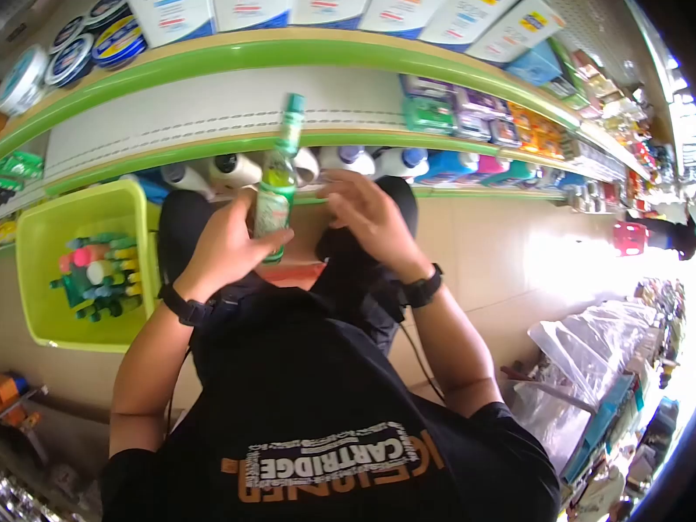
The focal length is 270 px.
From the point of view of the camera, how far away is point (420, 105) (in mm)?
486

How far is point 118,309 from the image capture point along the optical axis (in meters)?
0.498

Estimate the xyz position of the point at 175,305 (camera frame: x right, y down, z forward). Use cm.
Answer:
(-20.7, 5.6, 27.5)

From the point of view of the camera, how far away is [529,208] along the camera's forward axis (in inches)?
56.20

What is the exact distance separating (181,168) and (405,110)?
1.887 ft

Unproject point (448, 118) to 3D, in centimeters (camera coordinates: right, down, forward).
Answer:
(23.6, -31.3, 51.4)

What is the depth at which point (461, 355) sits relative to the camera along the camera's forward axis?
0.346 metres

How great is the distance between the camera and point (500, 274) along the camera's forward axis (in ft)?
4.394

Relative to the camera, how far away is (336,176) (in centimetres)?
37.3

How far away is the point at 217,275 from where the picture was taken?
11.78 inches

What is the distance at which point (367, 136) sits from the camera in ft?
1.892

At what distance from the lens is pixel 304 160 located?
636 mm

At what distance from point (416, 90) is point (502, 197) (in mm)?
1047

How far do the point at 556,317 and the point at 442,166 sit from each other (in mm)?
2141

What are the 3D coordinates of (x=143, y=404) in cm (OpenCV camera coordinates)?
(-24.2, 18.2, 22.3)
